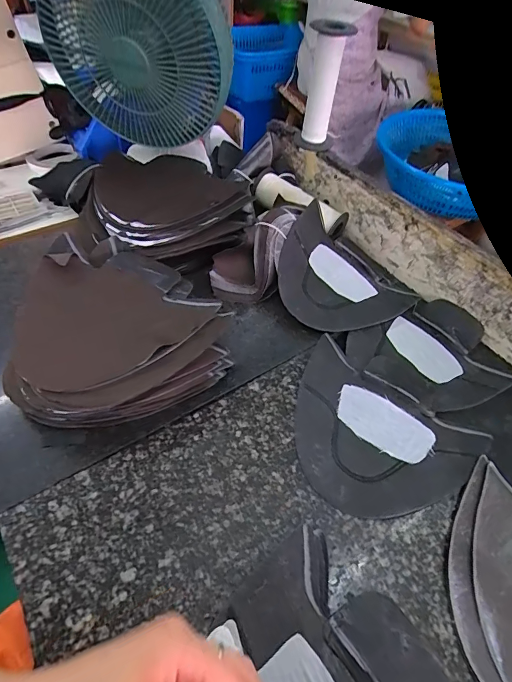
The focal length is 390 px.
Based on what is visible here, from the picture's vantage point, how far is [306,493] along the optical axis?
0.34 m

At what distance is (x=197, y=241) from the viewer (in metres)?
0.48

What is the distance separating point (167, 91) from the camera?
51.9cm

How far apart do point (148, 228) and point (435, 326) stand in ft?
1.22

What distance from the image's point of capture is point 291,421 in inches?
14.93

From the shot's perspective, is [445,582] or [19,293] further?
[19,293]

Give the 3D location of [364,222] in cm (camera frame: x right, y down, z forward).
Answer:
(16.0, -17.5, 57.4)

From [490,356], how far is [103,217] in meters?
0.49

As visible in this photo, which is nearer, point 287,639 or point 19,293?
point 287,639

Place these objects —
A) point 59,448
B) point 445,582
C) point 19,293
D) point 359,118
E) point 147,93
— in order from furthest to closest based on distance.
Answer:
point 359,118 → point 147,93 → point 19,293 → point 59,448 → point 445,582

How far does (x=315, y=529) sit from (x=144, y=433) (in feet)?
0.57

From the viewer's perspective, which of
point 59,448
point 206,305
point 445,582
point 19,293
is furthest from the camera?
point 19,293

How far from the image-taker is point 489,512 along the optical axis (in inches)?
12.84

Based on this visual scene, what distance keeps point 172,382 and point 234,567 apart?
0.530ft

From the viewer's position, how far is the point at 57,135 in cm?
72.1

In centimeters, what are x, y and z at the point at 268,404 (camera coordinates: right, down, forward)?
(1.3, 6.4, 39.0)

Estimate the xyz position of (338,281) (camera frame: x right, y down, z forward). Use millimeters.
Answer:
(105, -75, 496)

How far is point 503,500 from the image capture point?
336mm

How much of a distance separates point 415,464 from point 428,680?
15.3cm

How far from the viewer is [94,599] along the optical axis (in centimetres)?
27.8

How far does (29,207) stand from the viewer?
65.6 centimetres

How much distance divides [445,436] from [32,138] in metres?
0.83

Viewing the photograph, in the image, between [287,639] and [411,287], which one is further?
[411,287]
